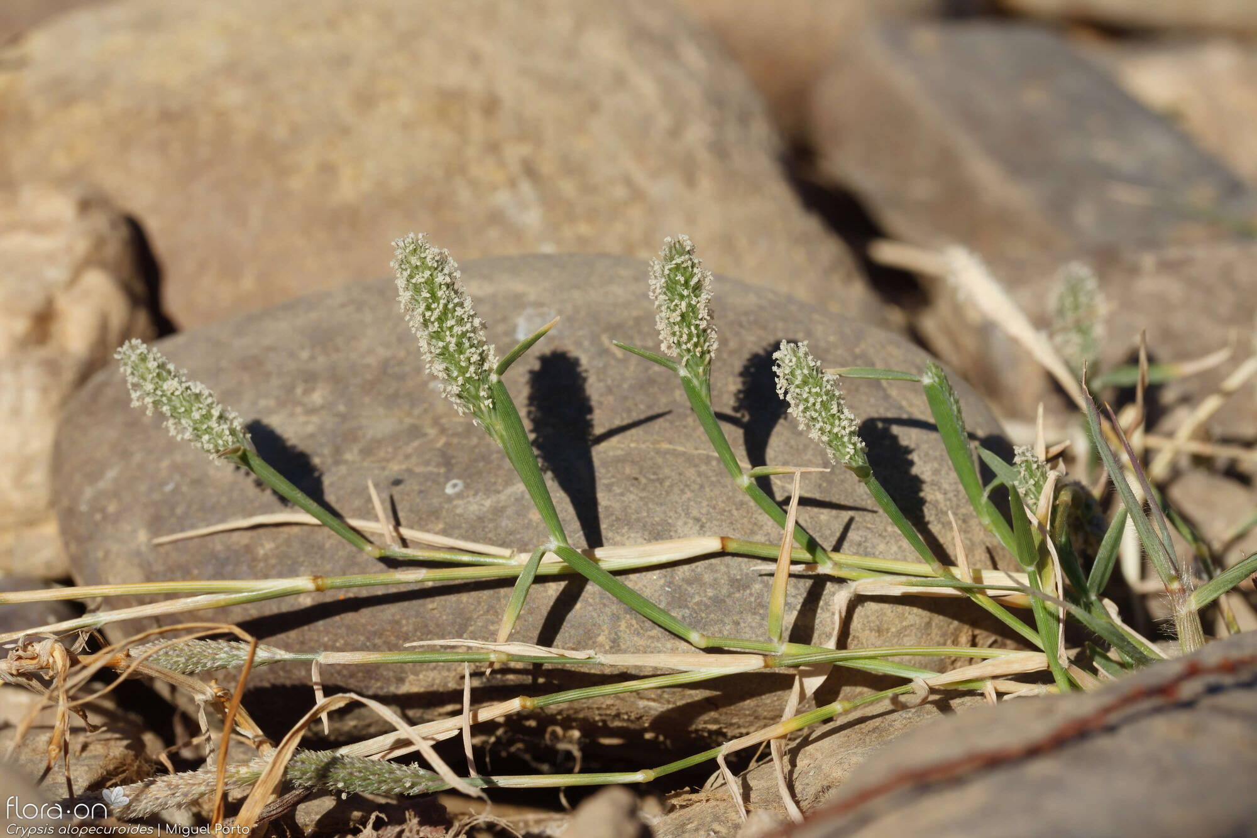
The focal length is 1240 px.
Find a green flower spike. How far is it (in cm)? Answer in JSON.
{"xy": [211, 427], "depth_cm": 18.1}
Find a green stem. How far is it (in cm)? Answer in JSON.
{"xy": [735, 466], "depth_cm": 18.2}
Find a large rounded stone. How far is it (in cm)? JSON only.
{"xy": [465, 487], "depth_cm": 20.3}
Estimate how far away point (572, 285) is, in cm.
23.8
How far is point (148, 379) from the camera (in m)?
0.177
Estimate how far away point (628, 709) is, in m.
0.196
